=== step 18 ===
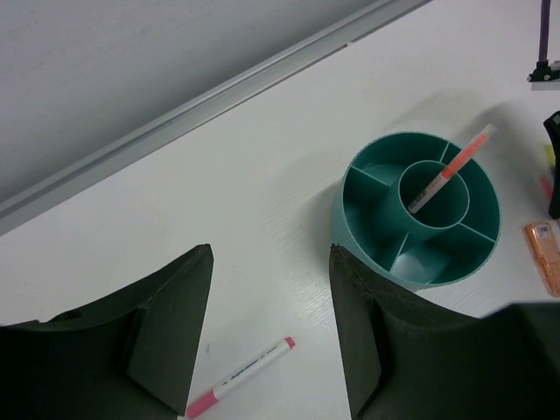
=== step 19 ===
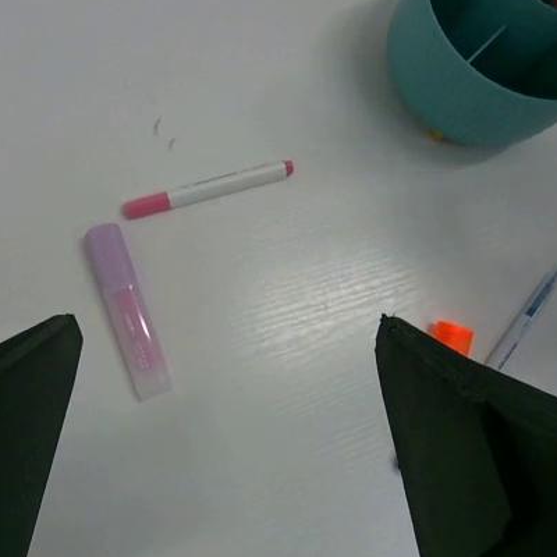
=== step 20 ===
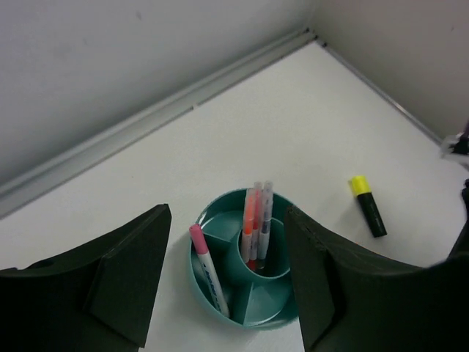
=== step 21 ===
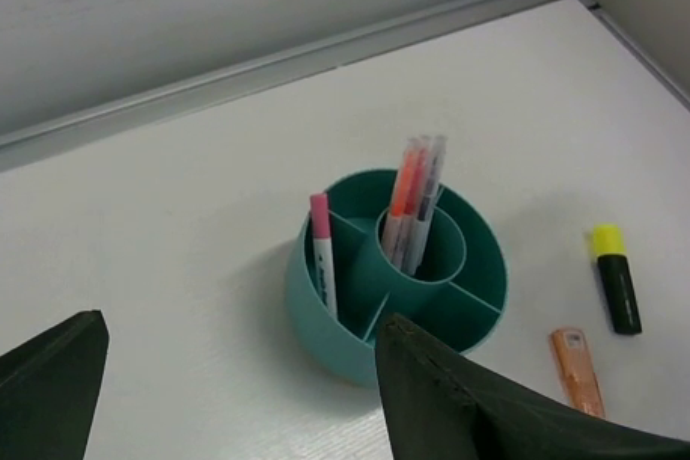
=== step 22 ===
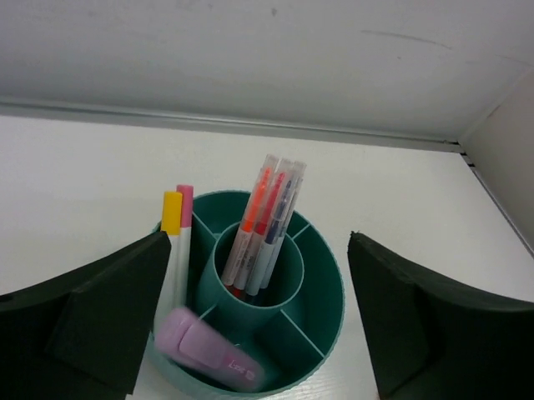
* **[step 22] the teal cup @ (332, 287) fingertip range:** 13 centimetres
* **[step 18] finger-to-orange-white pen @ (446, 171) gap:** 21 centimetres
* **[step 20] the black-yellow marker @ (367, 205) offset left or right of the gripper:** 22 centimetres right
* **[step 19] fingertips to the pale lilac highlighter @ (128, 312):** 22 centimetres
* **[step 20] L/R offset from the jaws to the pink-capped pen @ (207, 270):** 2 centimetres left
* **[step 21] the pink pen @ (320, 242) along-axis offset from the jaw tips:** 18 centimetres
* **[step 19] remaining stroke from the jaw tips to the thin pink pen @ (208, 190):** 20 centimetres
